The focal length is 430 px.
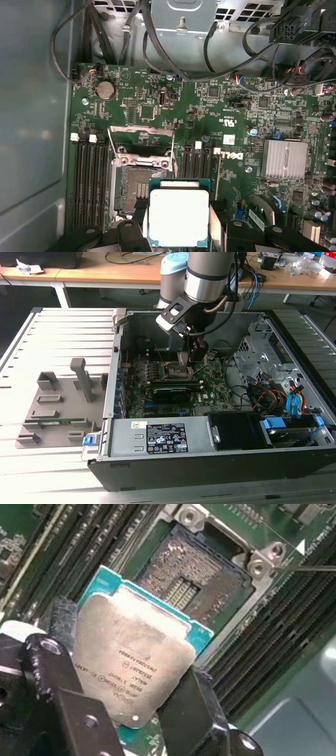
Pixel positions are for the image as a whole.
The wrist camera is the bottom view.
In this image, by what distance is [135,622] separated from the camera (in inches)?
5.51

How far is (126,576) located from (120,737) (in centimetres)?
10.1

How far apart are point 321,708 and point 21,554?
18.1 cm

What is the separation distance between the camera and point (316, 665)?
0.885 ft

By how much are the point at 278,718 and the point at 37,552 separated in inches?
6.71

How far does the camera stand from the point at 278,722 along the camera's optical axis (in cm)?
26.8

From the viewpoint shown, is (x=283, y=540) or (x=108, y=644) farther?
(x=283, y=540)

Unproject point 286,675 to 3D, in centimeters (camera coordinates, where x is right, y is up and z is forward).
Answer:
(7.1, -2.9, 27.5)

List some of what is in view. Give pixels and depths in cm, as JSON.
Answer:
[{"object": "cpu", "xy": [134, 648], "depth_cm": 14.3}]

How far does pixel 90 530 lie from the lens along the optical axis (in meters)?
0.216

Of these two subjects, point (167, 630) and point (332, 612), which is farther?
point (332, 612)

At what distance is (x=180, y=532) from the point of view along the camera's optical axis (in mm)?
225

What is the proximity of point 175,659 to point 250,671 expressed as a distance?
0.431ft

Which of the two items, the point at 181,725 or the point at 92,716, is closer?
the point at 92,716

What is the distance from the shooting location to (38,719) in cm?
8.7

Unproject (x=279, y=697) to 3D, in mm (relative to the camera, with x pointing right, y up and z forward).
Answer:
(68, -42, 277)

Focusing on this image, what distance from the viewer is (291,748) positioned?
24.8cm

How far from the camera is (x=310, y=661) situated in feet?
0.899
